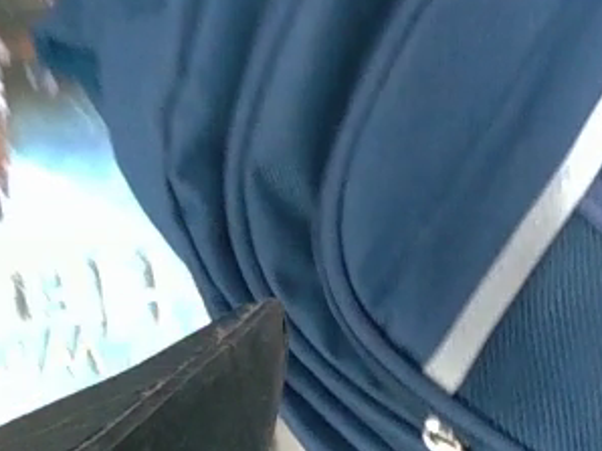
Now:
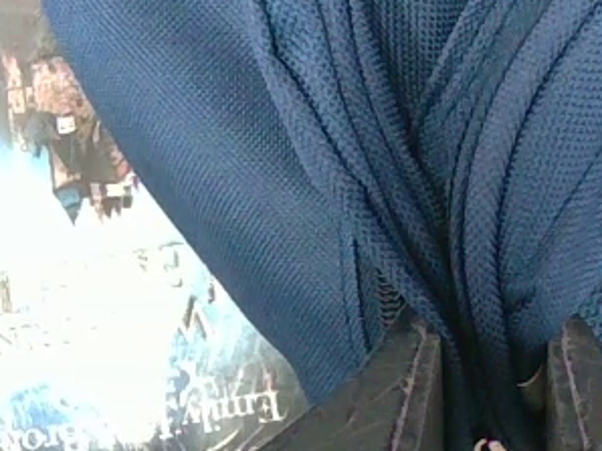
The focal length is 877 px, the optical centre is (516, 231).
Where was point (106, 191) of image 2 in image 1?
out of view
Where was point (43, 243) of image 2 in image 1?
out of view
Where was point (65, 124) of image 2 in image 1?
out of view
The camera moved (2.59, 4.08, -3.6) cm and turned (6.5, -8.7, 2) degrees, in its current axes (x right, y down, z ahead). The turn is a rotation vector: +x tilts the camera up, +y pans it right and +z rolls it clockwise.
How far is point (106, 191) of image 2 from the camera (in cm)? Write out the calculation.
Same point in image 1: out of view, so can't triangulate
Depth by eye ≈ 32.0 cm
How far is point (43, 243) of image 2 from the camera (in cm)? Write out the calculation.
Same point in image 1: out of view, so can't triangulate
Depth by eye ≈ 32.0 cm
